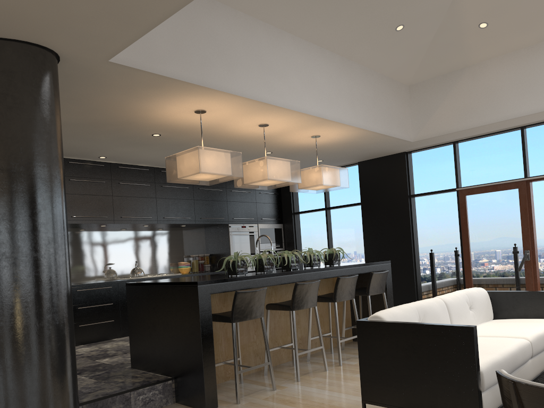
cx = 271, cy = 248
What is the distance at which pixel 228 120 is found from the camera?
16.7ft

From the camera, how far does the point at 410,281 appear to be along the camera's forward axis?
7.43m

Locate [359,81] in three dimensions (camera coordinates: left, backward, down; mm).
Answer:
(-1097, -5852, -2095)

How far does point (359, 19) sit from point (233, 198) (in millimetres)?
4021

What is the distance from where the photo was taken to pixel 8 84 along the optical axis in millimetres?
2989

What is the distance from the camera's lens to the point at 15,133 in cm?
299

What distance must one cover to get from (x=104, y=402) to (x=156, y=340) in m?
0.78

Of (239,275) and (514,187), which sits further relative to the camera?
(514,187)

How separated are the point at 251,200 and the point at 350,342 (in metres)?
3.53

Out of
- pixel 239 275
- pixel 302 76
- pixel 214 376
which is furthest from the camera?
pixel 302 76

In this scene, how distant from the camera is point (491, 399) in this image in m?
2.83

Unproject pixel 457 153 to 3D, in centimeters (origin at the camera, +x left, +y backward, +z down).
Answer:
(-273, -693, -141)

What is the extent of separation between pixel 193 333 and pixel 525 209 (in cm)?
482

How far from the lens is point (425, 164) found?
729 centimetres

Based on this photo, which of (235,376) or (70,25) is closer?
(70,25)

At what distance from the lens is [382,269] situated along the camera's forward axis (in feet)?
19.5

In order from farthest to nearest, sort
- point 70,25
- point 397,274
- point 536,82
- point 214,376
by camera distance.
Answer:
point 397,274
point 536,82
point 214,376
point 70,25

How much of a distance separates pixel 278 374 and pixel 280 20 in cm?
360

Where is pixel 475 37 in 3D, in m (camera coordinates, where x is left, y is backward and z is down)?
(-2.46, -5.65, -2.55)

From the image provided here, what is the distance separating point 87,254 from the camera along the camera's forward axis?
23.3ft

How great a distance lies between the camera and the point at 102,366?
481 cm

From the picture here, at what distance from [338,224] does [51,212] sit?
6.00m

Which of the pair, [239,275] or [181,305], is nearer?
[181,305]
